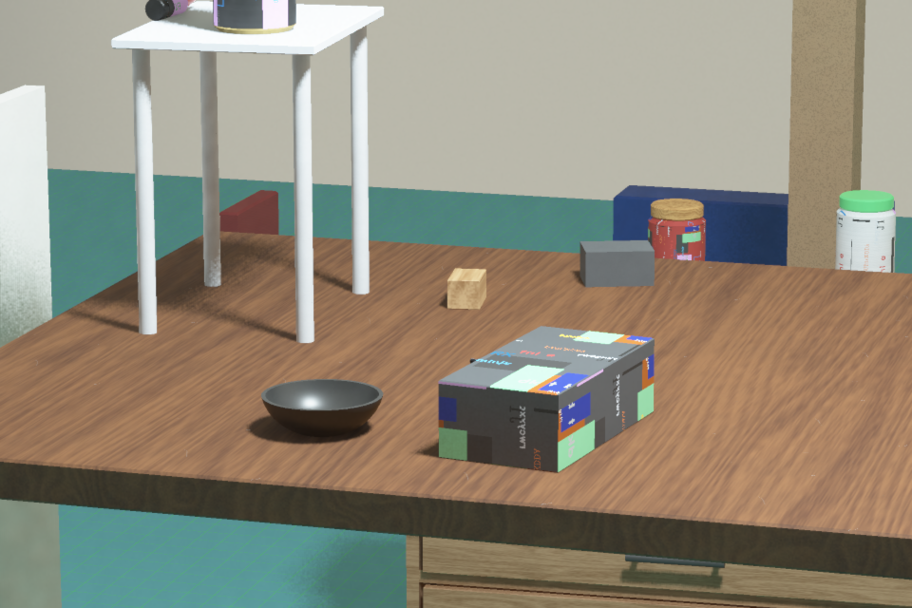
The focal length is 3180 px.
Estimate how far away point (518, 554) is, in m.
3.774
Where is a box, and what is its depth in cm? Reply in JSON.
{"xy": [545, 398], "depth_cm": 216.0}
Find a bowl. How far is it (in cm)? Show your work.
Position in the image: (322, 406)
Edges: (266, 408), (377, 408)
Apparent size = 377 − 266 = 111 px
Physical size ≈ 7.8 cm
Distance from the camera = focal length × physical size / apparent size = 3180 × 7.8 / 111 = 223.5 cm
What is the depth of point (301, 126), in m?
2.486
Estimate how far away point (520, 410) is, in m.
2.170
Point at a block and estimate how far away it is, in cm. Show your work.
Position in the image: (466, 289)
Edges: (447, 289), (485, 289)
Apparent size = 485 − 447 = 38 px
Physical size ≈ 3.1 cm
Distance from the camera = focal length × physical size / apparent size = 3180 × 3.1 / 38 = 259.4 cm
